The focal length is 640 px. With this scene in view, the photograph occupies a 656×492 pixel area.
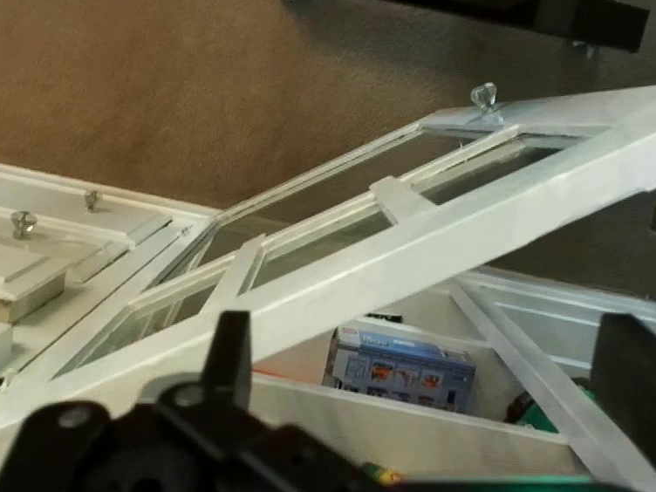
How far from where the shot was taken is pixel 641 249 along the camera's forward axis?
1367 mm

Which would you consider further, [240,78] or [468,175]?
[240,78]

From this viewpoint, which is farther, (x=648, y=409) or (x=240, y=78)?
(x=240, y=78)

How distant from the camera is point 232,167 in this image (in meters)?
1.253

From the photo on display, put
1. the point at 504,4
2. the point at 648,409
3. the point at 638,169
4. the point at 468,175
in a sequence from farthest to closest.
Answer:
the point at 504,4 > the point at 468,175 > the point at 638,169 > the point at 648,409

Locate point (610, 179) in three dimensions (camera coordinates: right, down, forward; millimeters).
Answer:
(136, -32, 317)

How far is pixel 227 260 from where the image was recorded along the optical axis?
574mm

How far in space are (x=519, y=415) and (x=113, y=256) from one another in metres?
0.586

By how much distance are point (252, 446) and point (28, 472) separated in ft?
0.109

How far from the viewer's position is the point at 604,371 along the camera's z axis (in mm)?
156

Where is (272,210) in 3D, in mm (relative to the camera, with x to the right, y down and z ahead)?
(-106, -67, 1213)

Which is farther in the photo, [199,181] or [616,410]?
[199,181]

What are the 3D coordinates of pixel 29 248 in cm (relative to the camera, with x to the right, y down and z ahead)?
(-35.4, 0.3, 74.4)

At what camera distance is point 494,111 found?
2.325 ft

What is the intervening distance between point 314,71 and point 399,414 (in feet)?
2.533

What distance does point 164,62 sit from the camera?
1.212 meters

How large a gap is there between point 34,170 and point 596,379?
1277 millimetres

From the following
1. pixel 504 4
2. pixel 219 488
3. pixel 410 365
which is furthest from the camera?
pixel 504 4

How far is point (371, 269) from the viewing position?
0.322 m

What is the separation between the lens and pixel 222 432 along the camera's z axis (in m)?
0.103

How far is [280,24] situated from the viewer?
1203mm

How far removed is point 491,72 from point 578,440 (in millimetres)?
786

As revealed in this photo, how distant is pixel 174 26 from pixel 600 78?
80.2cm
